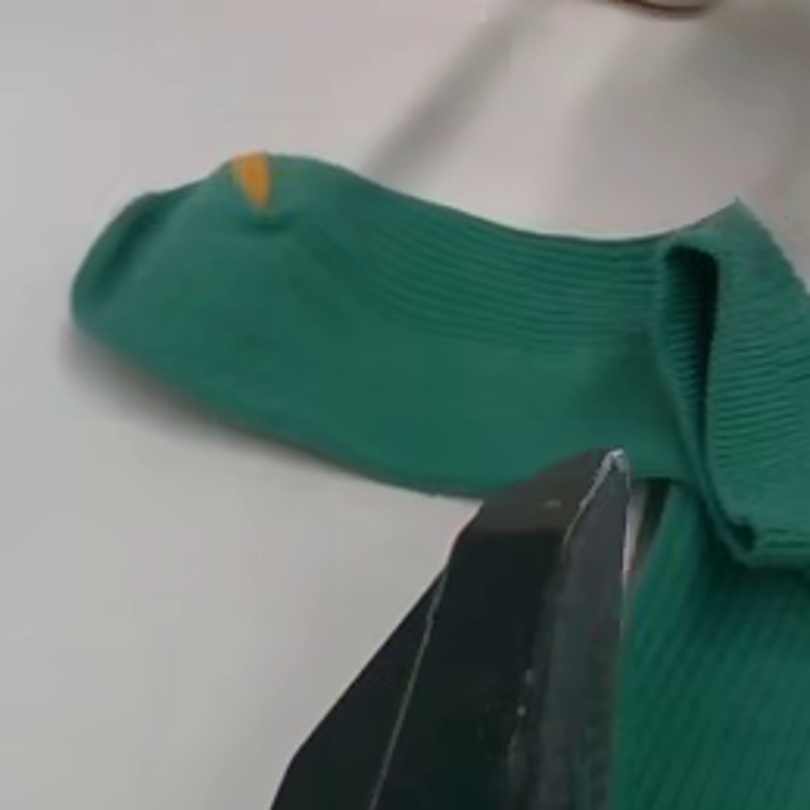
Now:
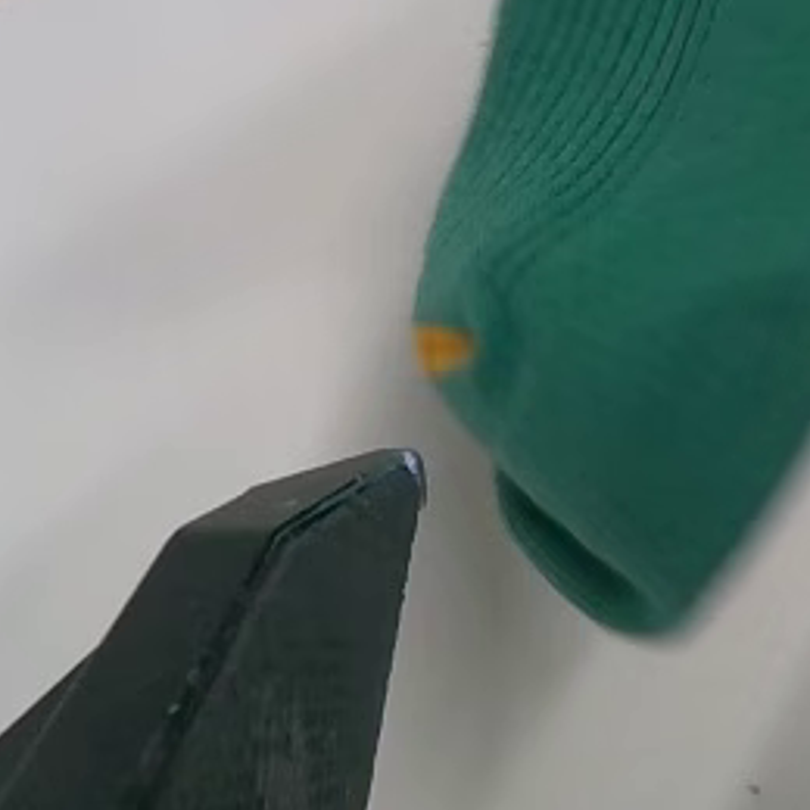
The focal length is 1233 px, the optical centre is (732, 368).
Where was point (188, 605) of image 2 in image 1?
on the gripper
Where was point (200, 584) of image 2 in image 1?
on the gripper
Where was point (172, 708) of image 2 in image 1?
on the gripper
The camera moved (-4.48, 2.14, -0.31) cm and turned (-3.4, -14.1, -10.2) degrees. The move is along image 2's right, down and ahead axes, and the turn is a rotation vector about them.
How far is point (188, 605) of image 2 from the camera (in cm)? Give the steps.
In image 1: it moves with the camera, so can't triangulate
Depth by eye ≈ 6.9 cm
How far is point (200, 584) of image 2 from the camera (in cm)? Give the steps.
In image 1: it moves with the camera, so can't triangulate
Depth by eye ≈ 7.2 cm
